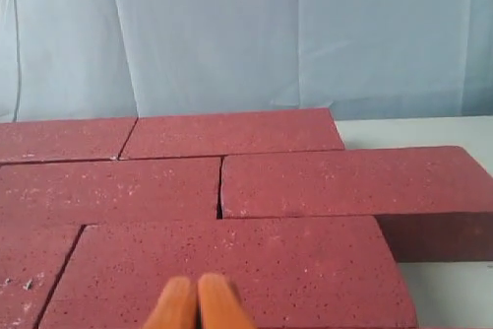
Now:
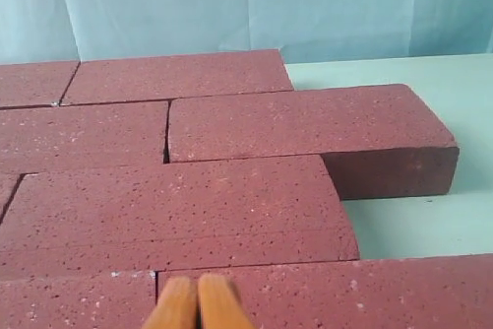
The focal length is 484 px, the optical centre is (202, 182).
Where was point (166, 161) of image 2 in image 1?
[219, 216]
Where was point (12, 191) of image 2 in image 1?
[73, 241]
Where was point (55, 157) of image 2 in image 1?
[114, 209]
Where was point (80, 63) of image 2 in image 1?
[138, 119]
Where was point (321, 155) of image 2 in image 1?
[375, 216]
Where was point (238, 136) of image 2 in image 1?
[290, 194]
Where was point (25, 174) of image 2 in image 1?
[85, 225]
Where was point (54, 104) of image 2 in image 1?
[113, 158]
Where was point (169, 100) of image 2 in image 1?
[222, 157]
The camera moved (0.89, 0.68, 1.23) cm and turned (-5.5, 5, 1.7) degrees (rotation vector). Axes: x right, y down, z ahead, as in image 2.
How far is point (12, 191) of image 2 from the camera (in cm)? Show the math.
Same point in image 1: (73, 241)
Lens distortion: small
Without the rotation = (73, 241) rotated by (5.5, -5, -1.7) degrees = (29, 200)
Shift in x = 29 - 12 = 17 px
Pixels from centre = 29 - 202 = -173 px
Depth = (focal length · move right - pixels from centre · move ahead) / shift = (484 · 0.89 - (-173) · 1.23) / 17 = (430.76 - (-212.79)) / 17 = 643.55 / 17 = 37.9 cm
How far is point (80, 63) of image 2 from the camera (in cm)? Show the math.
Same point in image 1: (138, 119)
Lens distortion: small
Without the rotation = (138, 119) rotated by (5.5, -5, -1.7) degrees = (90, 72)
Shift in x = 90 - 80 = 10 px
Pixels from centre = 90 - 202 = -112 px
Depth = (focal length · move right - pixels from centre · move ahead) / shift = (484 · 0.89 - (-112) · 1.23) / 10 = (430.76 - (-137.76)) / 10 = 568.52 / 10 = 56.9 cm
